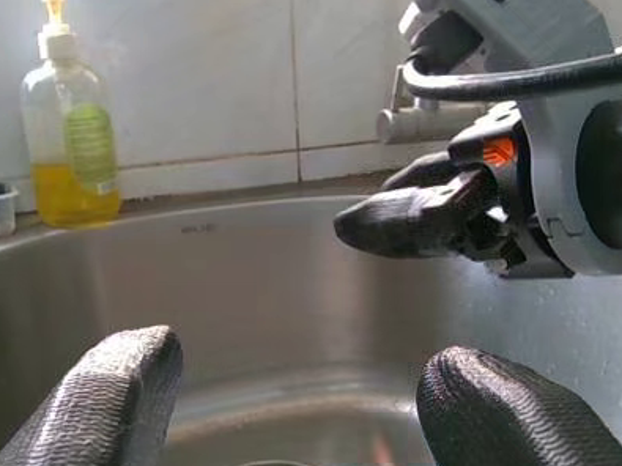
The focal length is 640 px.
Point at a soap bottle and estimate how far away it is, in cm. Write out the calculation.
Location: (65, 106)
Edges: (22, 111), (106, 97)
Span in pixels = √((106 - 22)² + (111 - 97)²) = 85 px
Actual span ≈ 6.3 cm
Depth = focal length · actual span / span in pixels = 640 · 6.3 / 85 = 47.4 cm
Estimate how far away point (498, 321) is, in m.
0.496
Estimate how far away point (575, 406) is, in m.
0.075
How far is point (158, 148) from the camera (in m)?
0.571
